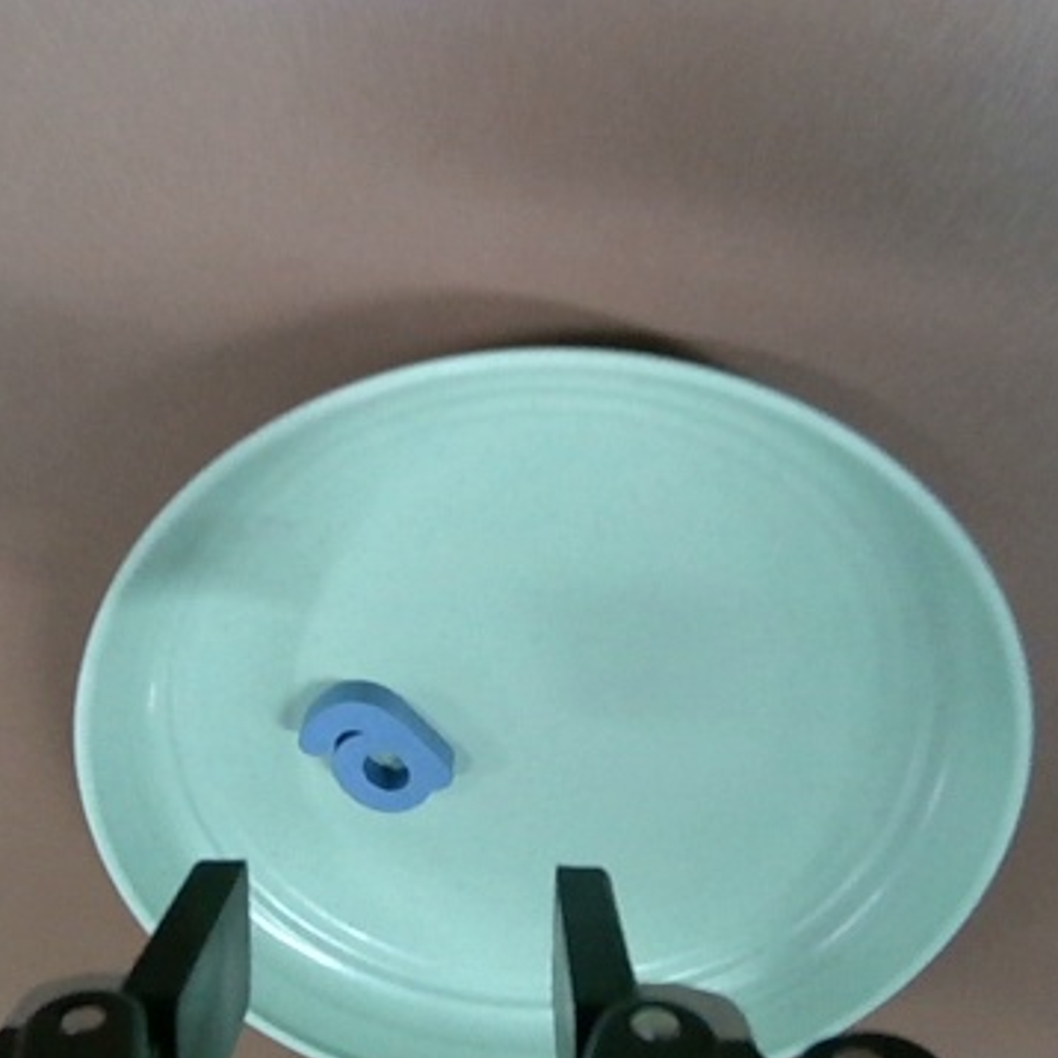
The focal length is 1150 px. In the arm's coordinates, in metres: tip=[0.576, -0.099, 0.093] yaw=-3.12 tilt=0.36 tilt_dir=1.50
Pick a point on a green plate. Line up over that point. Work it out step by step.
Green plate: at (820, 669)
Where the gripper would land: (436, 622)
Offset right in the image ≈ 0.084 m
Offset up in the image ≈ -0.011 m
Image right, in the arm's axes = (cos(yaw), sin(yaw)) = (cos(-3.12), sin(-3.12)) = (-1.000, -0.022)
Image up, in the arm's axes = (-sin(yaw), cos(yaw)) = (0.022, -1.000)
Move = offset right × image right + offset up × image up = 0.084 × (-1.000, -0.022) + (-0.011) × (0.022, -1.000) = (-0.084, 0.009) m
Goal = tip + move = (0.576, -0.099) + (-0.084, 0.009) = (0.492, -0.090) m
Length of the move = √((-0.084)² + 0.009²) = 0.084 m
Lined up before the move (within 0.02 m)? 0.084 ≥ 0.02, so no
